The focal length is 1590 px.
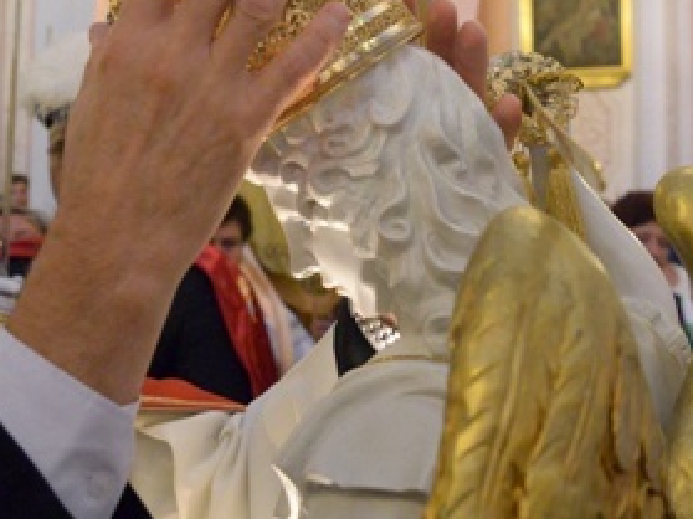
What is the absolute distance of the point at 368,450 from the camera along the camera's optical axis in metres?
1.18

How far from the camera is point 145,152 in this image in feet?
3.29

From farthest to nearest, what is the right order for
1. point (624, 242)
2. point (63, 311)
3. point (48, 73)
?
point (48, 73) > point (624, 242) > point (63, 311)

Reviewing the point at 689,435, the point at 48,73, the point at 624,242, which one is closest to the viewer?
the point at 689,435

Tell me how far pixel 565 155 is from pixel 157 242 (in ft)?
3.11

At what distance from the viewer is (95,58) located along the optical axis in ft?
3.37

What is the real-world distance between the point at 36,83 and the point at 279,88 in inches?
103

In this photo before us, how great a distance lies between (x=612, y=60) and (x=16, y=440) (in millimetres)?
11997

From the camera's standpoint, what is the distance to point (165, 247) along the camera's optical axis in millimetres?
1005

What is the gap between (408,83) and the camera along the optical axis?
1395 mm

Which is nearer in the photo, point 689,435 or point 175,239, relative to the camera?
point 175,239

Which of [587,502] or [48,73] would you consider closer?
[587,502]

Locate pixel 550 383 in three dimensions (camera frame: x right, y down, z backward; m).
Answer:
(0.14, 0.09, -1.12)

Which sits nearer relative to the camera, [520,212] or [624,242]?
[520,212]

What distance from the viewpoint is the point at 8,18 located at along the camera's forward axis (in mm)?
15303

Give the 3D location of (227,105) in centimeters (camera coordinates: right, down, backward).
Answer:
(-8, -10, -102)

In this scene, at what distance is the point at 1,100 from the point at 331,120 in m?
14.4

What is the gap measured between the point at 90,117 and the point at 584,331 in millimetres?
382

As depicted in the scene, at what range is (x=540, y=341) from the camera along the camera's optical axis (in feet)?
3.67

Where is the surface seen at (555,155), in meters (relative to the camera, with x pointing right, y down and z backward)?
(0.25, -0.12, -1.88)

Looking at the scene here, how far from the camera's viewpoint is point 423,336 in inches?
53.7

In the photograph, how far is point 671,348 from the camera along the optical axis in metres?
1.44

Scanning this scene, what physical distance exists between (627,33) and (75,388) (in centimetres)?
1196
